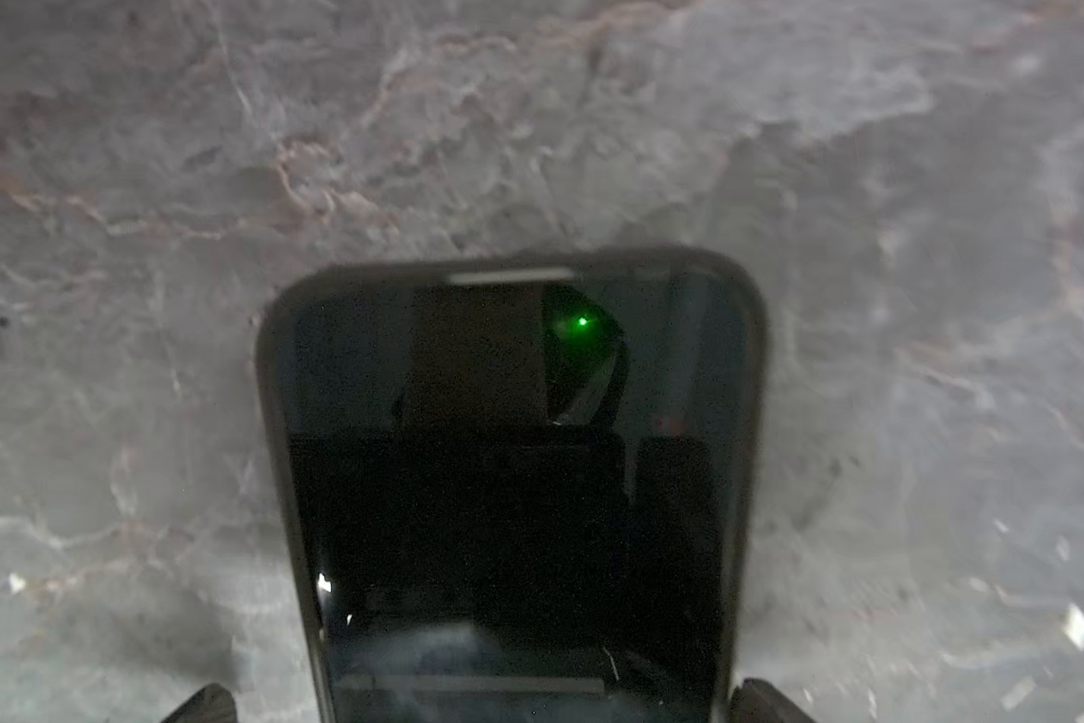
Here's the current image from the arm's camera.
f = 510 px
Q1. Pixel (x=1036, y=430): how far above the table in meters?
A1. 0.000 meters

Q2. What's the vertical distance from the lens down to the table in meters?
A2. 0.084 meters

